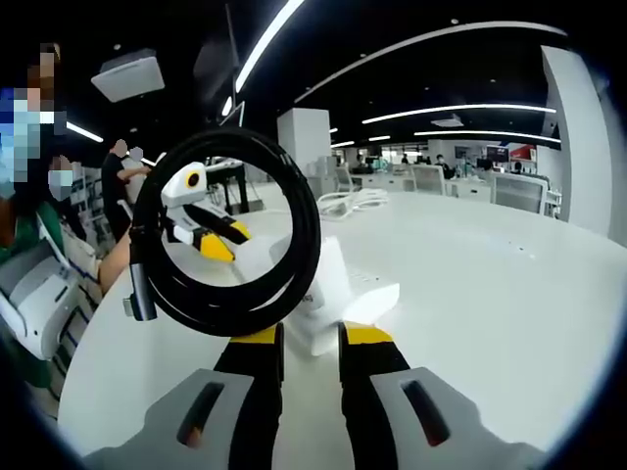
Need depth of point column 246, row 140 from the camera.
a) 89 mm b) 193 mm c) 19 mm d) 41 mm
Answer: a
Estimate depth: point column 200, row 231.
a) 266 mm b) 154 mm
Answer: a
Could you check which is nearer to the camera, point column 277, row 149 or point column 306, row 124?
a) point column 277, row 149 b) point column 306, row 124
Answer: a
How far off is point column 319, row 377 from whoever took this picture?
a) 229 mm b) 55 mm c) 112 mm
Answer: c
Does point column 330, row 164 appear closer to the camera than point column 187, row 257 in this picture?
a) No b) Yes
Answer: a
